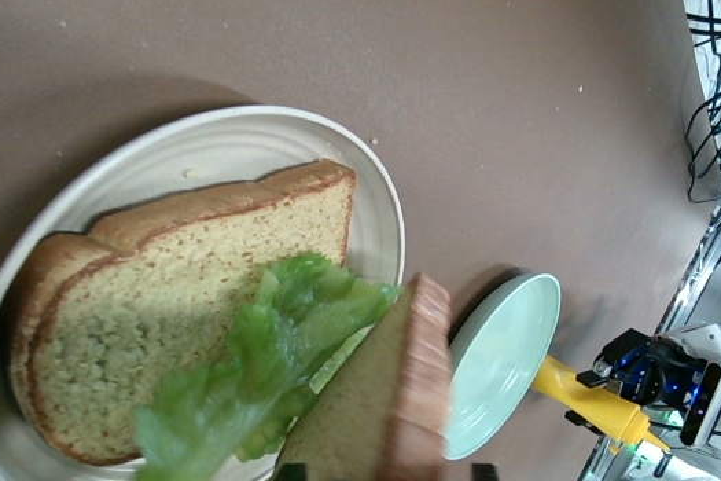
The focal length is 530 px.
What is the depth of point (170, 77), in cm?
18.7
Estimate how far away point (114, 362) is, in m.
0.189
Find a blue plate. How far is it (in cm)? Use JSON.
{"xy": [501, 344], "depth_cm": 53.5}
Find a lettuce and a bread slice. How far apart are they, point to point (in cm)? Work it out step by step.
Lettuce: pixel (235, 403), depth ≈ 20.6 cm
Bread slice: pixel (129, 303), depth ≈ 18.2 cm
Gap across the image ≈ 4.9 cm
Depth gap = 20.6 - 18.2 = 2.4 cm
Straight-line distance = sqrt(gap across the image^2 + depth gap^2) = sqrt(4.9^2 + 2.4^2) = 5.5 cm
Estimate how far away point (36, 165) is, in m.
0.166
